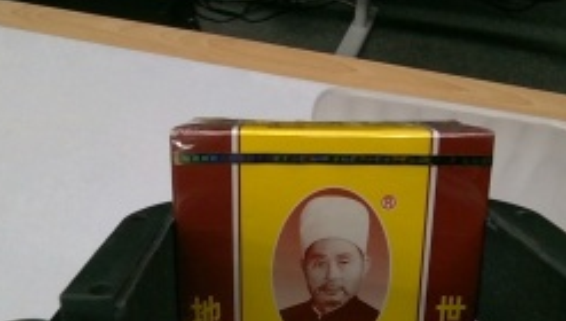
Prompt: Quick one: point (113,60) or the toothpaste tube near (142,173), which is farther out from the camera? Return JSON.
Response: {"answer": null}

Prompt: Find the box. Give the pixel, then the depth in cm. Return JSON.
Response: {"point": [331, 303], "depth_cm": 9.0}

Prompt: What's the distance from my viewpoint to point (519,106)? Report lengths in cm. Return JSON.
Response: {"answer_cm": 38.5}

